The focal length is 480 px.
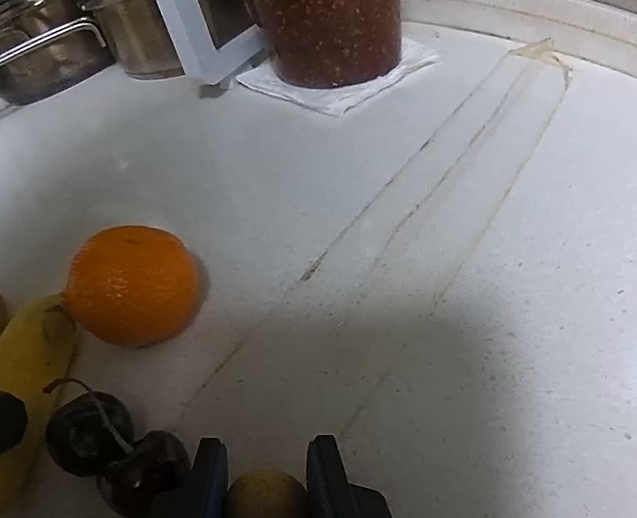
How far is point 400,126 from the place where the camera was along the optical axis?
245 mm

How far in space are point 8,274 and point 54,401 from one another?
10.6 cm

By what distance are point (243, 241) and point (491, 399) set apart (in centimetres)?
11.9

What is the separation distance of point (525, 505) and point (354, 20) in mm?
245

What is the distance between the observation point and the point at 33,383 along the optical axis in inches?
5.69

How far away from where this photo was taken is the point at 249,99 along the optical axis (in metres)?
0.296

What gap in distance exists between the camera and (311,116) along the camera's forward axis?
26.6 centimetres

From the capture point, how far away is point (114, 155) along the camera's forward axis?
28.2 cm

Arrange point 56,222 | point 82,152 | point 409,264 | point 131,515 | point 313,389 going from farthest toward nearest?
point 82,152 → point 56,222 → point 409,264 → point 313,389 → point 131,515

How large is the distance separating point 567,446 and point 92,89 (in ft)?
1.445

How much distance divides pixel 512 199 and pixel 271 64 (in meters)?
0.185

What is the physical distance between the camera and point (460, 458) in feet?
0.413

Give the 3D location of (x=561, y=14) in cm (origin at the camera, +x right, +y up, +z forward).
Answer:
(17.4, 17.6, 27.5)

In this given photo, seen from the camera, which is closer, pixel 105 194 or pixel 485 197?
pixel 485 197

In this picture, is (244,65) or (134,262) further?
(244,65)

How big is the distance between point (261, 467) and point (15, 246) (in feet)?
0.668

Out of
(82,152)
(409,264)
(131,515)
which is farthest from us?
(82,152)

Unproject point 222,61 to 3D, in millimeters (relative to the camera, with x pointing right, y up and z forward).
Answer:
(-59, 131, 292)

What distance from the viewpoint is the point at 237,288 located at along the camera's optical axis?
18.4 cm

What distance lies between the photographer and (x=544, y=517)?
10.9 cm

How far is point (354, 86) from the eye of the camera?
27.8cm

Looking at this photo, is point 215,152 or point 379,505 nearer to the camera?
point 379,505

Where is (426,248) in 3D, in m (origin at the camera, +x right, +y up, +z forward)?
(0.042, 0.005, 0.184)
